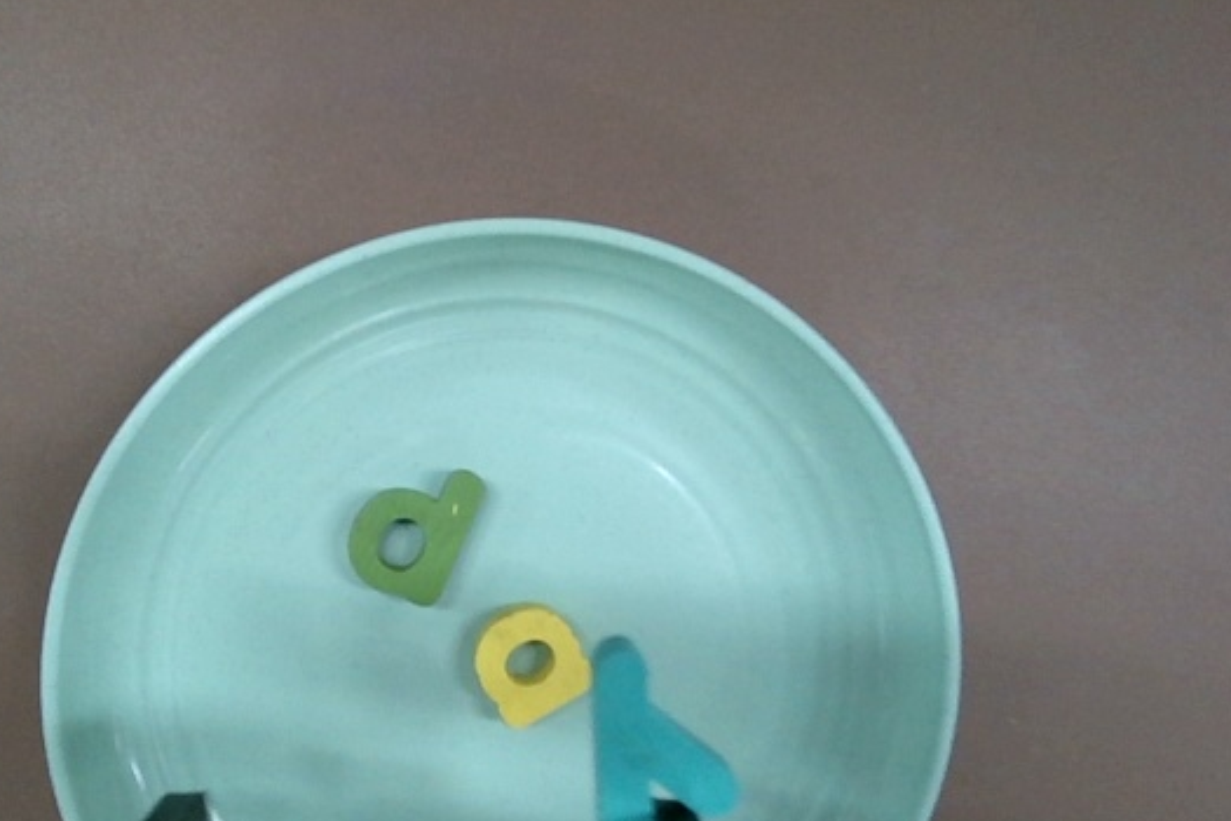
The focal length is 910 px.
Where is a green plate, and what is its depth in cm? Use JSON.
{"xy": [209, 500], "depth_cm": 20.3}
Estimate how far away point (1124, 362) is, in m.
0.23
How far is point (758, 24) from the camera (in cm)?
21.2
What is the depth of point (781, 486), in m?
0.22
